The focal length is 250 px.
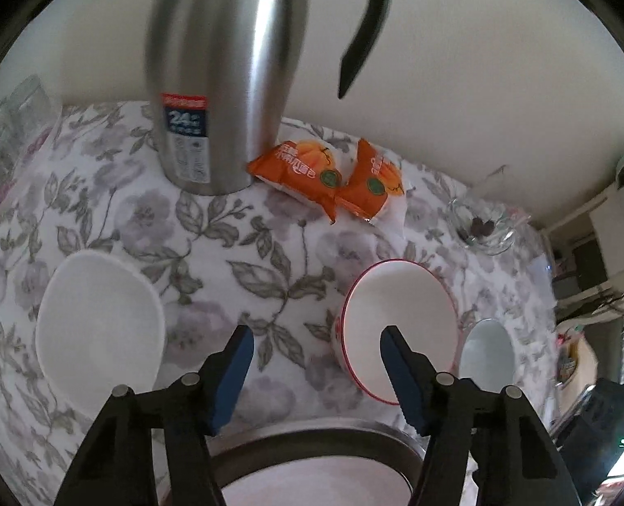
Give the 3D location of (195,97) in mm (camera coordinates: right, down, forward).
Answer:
(-77, -104, 130)

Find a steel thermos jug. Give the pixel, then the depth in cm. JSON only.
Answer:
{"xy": [222, 87], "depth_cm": 13.1}

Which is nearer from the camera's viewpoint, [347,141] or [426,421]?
[426,421]

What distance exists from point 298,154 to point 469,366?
291 mm

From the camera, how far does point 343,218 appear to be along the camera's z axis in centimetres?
26.3

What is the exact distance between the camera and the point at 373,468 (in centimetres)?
12.7

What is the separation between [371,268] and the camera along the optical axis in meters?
0.183

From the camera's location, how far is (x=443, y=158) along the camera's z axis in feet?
1.223

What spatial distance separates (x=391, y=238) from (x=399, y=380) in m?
0.201

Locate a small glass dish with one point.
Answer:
(484,226)

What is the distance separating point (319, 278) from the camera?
0.232 m

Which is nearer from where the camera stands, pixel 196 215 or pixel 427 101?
pixel 196 215

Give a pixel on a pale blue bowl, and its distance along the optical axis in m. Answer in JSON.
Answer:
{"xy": [486, 351], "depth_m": 0.228}

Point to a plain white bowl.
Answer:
(99, 328)

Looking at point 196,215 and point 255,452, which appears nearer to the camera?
point 255,452

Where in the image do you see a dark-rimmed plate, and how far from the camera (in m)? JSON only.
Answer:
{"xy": [316, 467], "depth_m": 0.122}

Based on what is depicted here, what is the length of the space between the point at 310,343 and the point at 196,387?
14.8 centimetres

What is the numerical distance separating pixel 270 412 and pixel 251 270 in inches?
4.88

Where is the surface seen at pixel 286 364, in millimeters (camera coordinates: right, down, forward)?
(-22, 93, 196)

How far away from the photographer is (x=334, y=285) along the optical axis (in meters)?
0.233

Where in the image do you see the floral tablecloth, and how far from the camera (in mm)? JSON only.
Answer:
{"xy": [242, 246], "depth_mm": 222}

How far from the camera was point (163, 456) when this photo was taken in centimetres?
13.0

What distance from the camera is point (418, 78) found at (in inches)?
9.90
